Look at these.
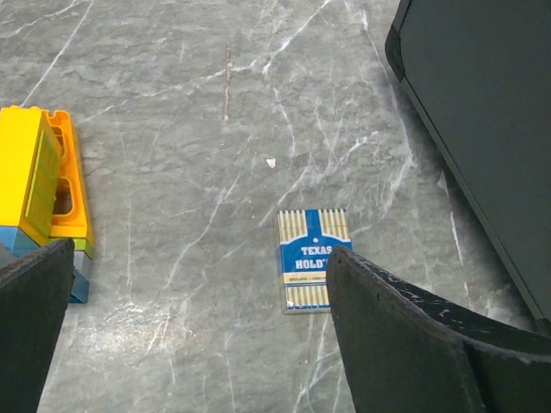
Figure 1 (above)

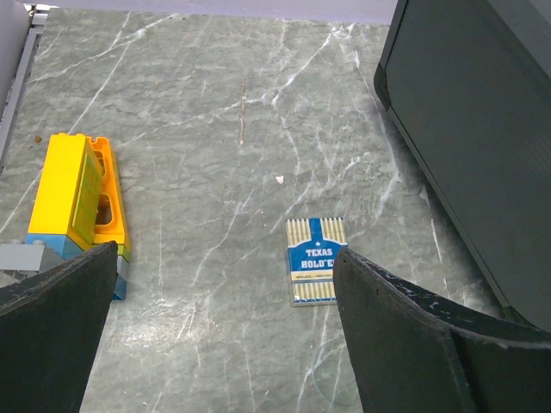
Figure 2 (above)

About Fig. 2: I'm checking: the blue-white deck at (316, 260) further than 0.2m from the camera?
Yes

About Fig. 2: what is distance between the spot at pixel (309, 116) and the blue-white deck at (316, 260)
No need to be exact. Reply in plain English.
Around 0.20m, point to point.

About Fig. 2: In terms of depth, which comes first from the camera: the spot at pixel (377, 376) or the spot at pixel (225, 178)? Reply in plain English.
The spot at pixel (377, 376) is nearer the lens.

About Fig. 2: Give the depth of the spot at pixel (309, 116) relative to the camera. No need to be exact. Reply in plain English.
Somewhere near 0.49m.

